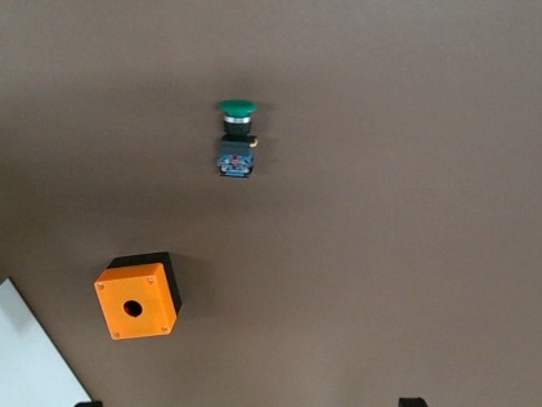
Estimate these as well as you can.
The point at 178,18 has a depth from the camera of 20.5 inches.
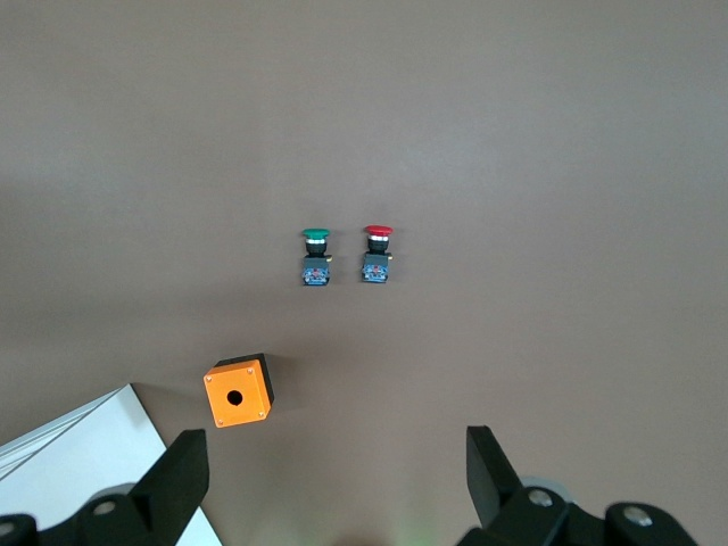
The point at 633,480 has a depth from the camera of 27.4 inches.
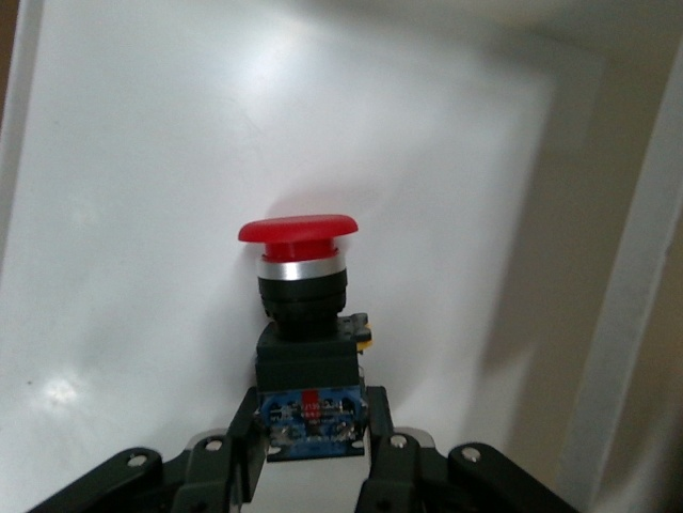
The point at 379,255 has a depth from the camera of 6.2 inches.
